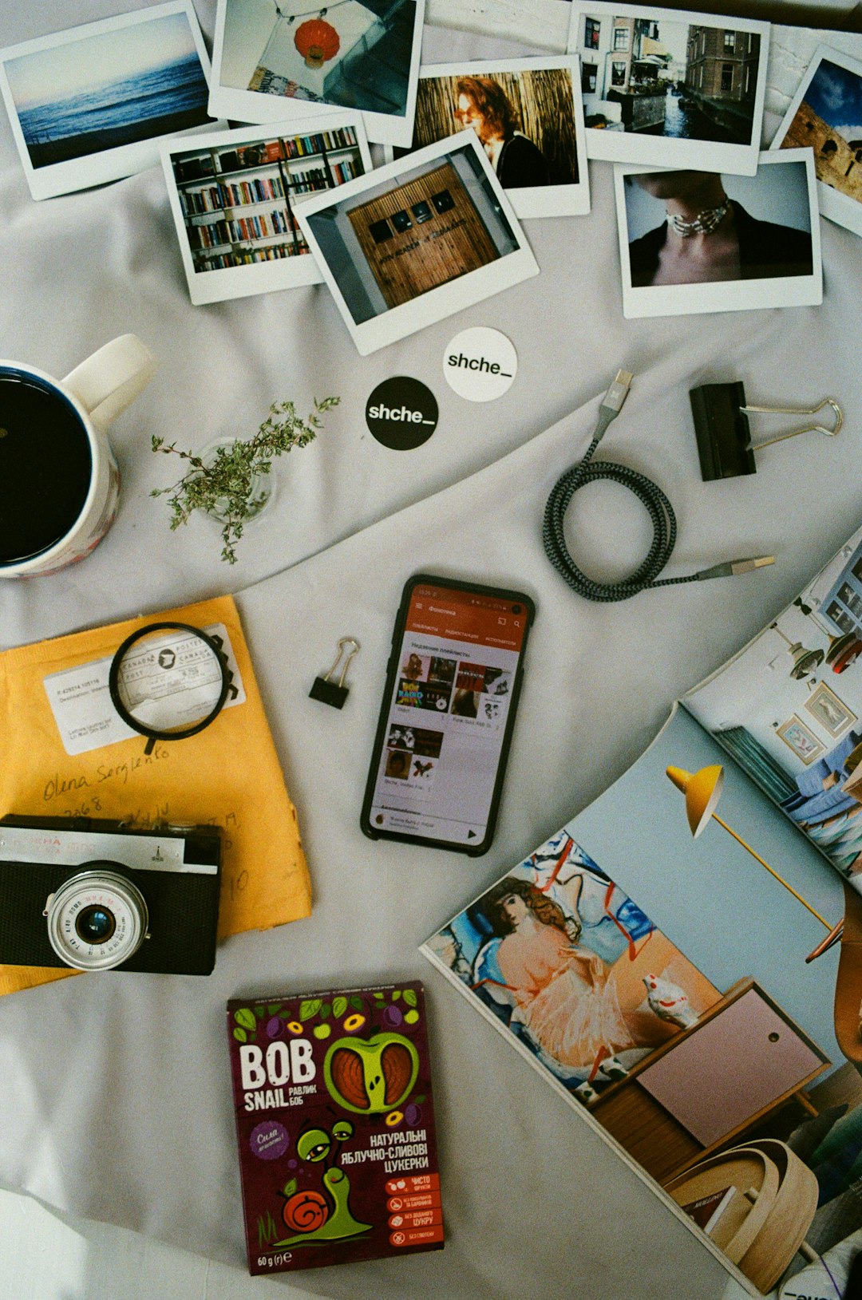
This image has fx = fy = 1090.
[request] the black binder clip at pixel (x=736, y=432) broader than 9 centimeters
[reply] no
[request] the bob snail candy box at pixel (x=334, y=1126) broader than 6.1 centimeters
[reply] yes
[request] the smartphone at pixel (x=448, y=714) broader than 3 centimeters
[reply] yes
[request] the coiled cable at pixel (x=649, y=503) broader than 20 centimeters
[reply] no
[request] the thyme sprig at pixel (x=237, y=471) broader than 3.4 centimeters
[reply] yes
[request] Need depth of the thyme sprig at pixel (x=237, y=471) from the camera.
[reply] approximately 54.3 centimeters
[request] Give an estimate of the overall length of the black binder clip at pixel (x=736, y=432).
[reply] approximately 8.1 centimeters
